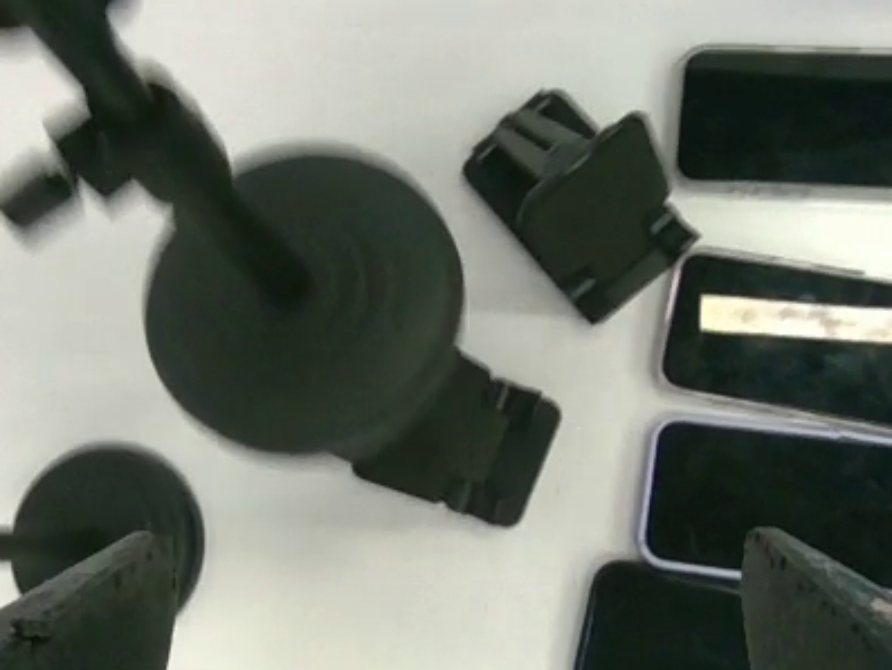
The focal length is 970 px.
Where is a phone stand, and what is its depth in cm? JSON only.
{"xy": [567, 176], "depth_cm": 41.1}
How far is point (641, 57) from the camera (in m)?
0.51
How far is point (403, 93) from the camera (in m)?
0.54
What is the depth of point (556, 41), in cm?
52.4
